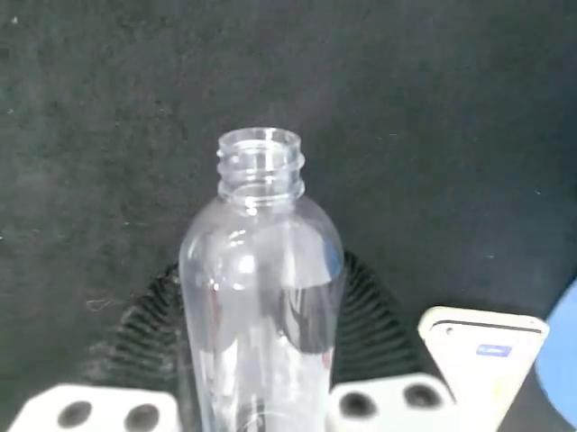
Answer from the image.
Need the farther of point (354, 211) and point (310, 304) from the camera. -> Point (354, 211).
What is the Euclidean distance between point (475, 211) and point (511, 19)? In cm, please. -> About 8.4 centimetres.
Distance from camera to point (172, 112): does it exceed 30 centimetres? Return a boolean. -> False
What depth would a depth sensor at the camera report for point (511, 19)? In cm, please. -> About 16.9 centimetres.
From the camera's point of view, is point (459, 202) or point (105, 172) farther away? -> Point (459, 202).
